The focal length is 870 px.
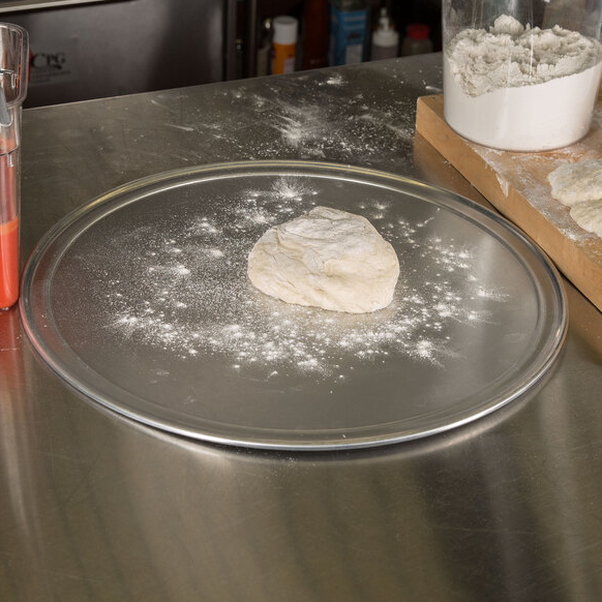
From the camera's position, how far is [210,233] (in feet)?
2.95

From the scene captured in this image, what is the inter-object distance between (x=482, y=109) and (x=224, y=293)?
0.40m

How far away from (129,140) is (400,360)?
522 millimetres

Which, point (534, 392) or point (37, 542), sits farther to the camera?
point (534, 392)

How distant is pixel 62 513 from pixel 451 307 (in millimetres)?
393

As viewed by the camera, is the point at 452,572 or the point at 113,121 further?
the point at 113,121

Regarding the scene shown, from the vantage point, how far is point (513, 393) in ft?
2.33

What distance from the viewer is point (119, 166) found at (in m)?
1.03

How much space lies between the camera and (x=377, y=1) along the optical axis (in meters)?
2.23

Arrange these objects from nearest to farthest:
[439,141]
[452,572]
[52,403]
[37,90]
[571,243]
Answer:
[452,572], [52,403], [571,243], [439,141], [37,90]

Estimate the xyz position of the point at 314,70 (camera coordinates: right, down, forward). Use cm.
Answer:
(2, -34, 128)

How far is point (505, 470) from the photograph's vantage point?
2.15ft

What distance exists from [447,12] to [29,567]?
772 millimetres

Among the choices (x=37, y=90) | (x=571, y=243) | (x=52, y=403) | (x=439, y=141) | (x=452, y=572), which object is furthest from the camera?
(x=37, y=90)

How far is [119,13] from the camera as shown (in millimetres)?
1519

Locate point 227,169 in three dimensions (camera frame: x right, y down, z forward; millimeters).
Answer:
(-86, -153, 1010)

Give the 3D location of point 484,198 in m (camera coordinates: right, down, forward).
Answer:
(0.21, -0.12, 1.00)

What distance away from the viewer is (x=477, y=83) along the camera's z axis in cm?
98

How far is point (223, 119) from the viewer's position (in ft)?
3.74

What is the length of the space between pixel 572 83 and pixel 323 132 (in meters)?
0.31

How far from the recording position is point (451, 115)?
1.05 m

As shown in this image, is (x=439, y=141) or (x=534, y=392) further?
(x=439, y=141)

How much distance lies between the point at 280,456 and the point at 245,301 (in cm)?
19
